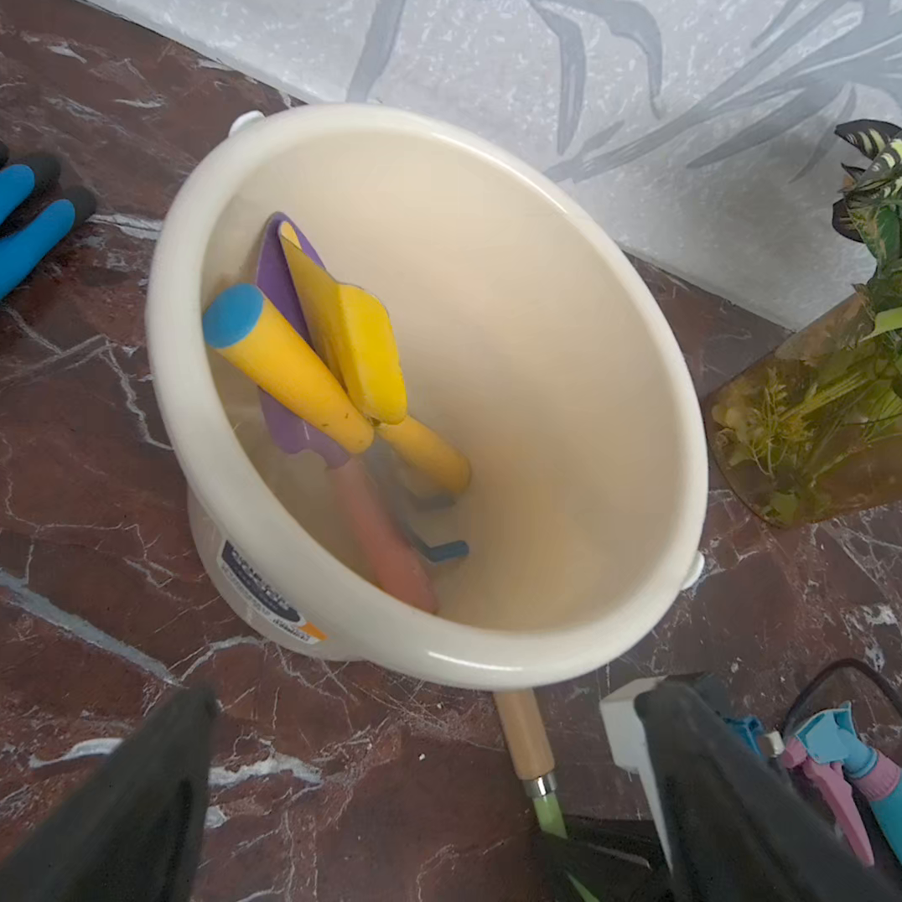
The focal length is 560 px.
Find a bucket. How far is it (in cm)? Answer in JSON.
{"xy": [545, 372], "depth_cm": 30.8}
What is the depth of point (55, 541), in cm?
27.5
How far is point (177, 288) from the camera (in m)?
0.158
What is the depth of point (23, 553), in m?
0.267
